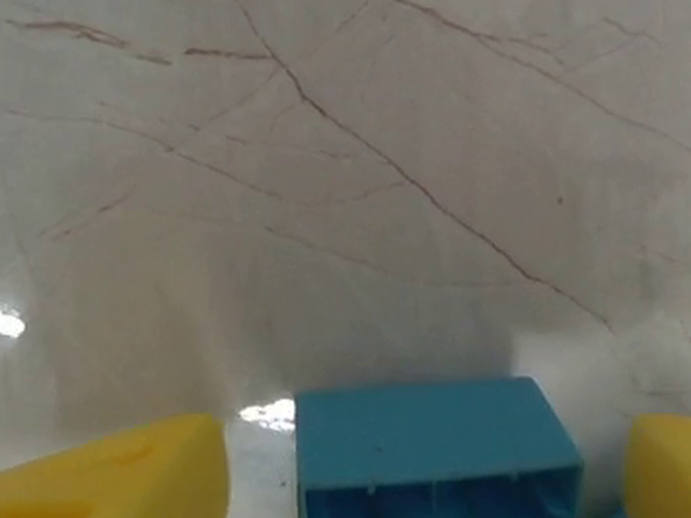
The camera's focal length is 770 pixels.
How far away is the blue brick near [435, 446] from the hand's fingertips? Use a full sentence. Measured from the fingertips, the blue brick near [435, 446] is 6 millimeters away.
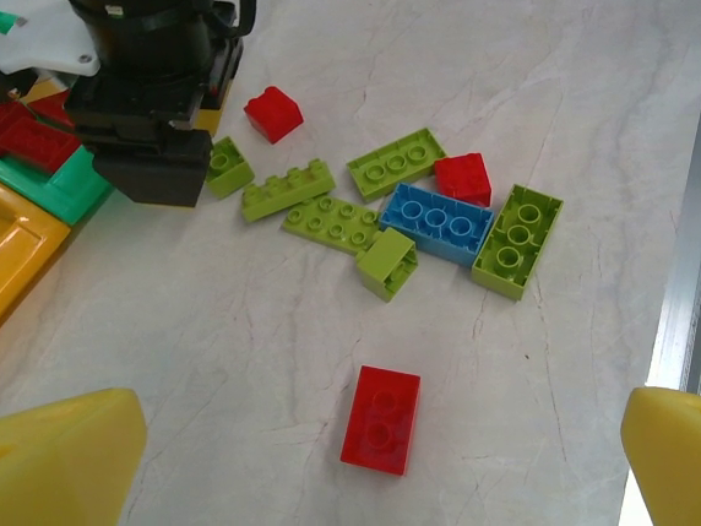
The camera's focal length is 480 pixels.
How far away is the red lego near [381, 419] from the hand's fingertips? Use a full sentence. Measured from the fingertips, the red lego near [381, 419] is 159 millimeters away.
